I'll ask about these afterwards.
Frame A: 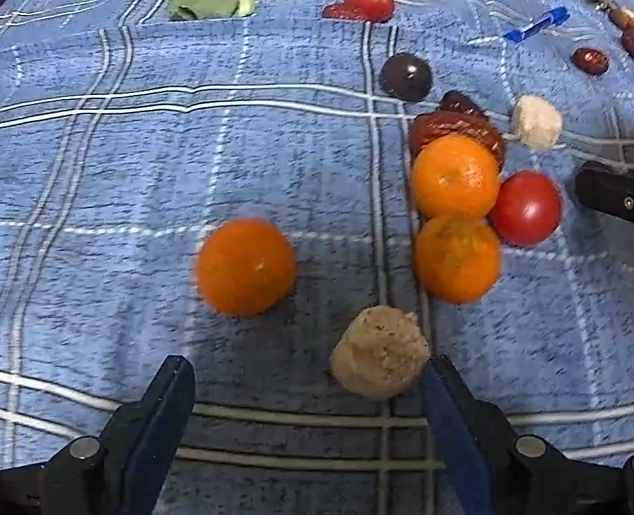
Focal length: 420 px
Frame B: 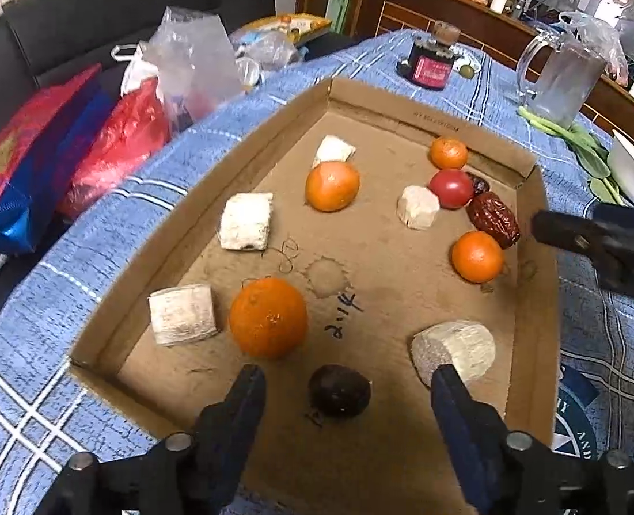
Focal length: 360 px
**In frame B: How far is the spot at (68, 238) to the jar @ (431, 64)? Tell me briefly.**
About 41.5 cm apart.

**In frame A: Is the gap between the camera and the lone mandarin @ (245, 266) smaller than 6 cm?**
No

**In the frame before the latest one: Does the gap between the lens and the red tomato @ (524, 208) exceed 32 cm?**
No

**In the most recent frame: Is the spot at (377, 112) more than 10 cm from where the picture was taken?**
Yes

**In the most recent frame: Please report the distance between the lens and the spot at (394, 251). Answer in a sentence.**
The spot at (394, 251) sits about 21.5 cm away.

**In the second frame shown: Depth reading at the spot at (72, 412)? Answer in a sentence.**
I'd say 12.4 cm.

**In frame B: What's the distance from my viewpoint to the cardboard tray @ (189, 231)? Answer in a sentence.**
I'd say 18.4 cm.

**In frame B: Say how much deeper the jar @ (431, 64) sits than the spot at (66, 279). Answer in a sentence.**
The gap is 21.4 cm.

